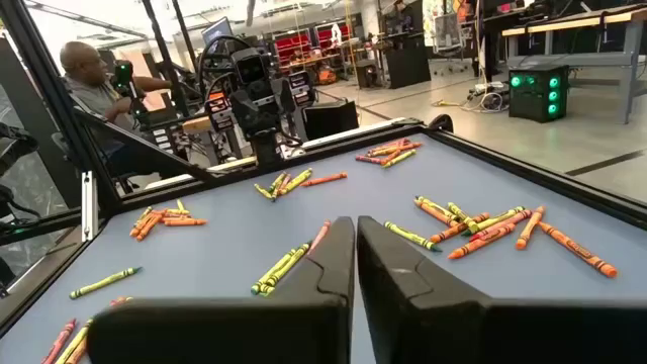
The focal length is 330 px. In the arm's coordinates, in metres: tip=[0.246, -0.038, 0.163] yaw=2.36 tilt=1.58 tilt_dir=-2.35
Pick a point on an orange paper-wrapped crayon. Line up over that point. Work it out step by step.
Orange paper-wrapped crayon: pixel (452, 232)
Spot straight below the gripper: below the image
Error right in the image ≈ 0.110 m
Error up in the image ≈ 0.247 m
Image right, in the arm's axes = (cos(yaw), sin(yaw)) = (cos(2.36), sin(2.36)) = (-0.710, 0.704)
Image up, in the arm's axes = (-sin(yaw), cos(yaw)) = (-0.704, -0.710)
Move = error right × image right + error up × image up = 0.110 × (-0.710, 0.704) + 0.247 × (-0.704, -0.710) = (-0.252, -0.098) m
New position = tip + move = (0.246, -0.038) + (-0.252, -0.098) = (-0.006, -0.136) m
Distance to move = √((-0.252)² + (-0.098)²) = 0.270 m
Already lined up (within 0.02 m)? 0.270 ≥ 0.02, so no
